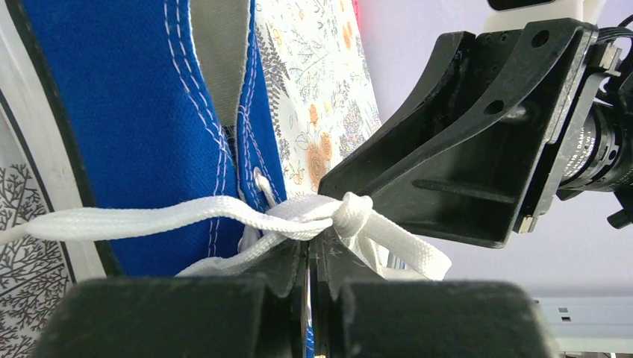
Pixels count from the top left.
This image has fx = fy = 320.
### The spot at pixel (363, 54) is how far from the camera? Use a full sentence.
From the lens, the spot at pixel (363, 54) is about 59.0 cm away.

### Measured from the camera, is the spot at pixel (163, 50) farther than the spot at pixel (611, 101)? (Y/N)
N

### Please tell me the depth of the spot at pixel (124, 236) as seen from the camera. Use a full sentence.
Relative to the camera, the spot at pixel (124, 236) sits at a depth of 8.3 cm.

